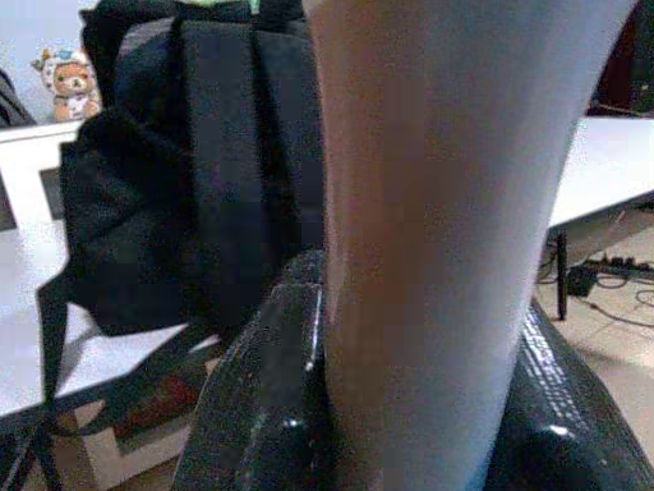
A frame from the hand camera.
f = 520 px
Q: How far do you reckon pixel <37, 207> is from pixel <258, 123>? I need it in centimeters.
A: 75.4 centimeters
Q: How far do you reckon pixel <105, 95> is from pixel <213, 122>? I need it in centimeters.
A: 14.1 centimeters
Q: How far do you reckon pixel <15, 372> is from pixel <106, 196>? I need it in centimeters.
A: 15.7 centimeters
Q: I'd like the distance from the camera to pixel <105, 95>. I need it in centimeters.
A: 41.7 centimeters
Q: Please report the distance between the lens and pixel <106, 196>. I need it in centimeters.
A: 42.6 centimeters
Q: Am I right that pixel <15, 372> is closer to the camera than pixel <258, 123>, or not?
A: No
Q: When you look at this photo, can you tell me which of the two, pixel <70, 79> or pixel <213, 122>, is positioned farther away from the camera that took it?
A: Pixel <70, 79>
